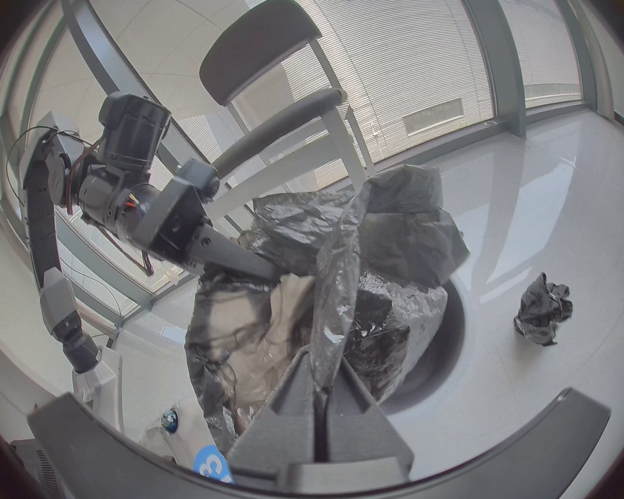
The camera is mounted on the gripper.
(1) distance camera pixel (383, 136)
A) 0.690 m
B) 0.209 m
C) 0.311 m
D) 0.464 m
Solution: A
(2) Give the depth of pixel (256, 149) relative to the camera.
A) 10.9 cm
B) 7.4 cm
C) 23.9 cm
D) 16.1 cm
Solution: C
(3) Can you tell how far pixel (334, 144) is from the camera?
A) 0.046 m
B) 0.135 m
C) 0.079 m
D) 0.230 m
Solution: D
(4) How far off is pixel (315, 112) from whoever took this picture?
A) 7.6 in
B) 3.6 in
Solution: A
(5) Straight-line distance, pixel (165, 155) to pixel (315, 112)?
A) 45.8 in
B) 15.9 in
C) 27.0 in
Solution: C
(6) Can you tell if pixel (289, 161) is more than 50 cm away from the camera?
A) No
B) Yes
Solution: A
